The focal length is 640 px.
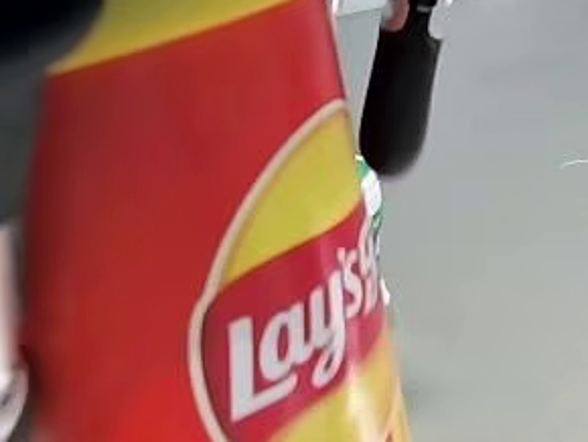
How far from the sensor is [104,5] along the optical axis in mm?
60

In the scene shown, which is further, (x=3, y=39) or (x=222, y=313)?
(x=222, y=313)

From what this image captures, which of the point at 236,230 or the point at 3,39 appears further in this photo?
the point at 236,230

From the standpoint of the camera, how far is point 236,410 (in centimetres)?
8.7

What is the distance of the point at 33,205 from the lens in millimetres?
71

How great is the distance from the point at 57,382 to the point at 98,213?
0.023 metres

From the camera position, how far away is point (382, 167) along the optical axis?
5.93 inches

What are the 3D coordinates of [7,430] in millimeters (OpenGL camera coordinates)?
(-35, -25, -79)

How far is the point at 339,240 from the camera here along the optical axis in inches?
3.46

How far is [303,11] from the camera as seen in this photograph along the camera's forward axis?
78 millimetres

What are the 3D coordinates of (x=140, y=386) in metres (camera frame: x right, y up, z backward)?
(-0.019, -0.021, -0.083)

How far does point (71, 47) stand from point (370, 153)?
0.101m

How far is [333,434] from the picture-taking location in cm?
9.5

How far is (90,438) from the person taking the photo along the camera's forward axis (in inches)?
3.35

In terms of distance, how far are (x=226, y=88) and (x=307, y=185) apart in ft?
0.055

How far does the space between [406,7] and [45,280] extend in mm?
94

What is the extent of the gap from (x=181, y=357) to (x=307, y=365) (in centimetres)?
1.8

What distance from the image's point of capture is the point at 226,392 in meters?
0.086

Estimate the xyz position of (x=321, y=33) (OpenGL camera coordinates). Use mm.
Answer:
(4, 24, -81)

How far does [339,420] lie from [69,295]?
0.138ft
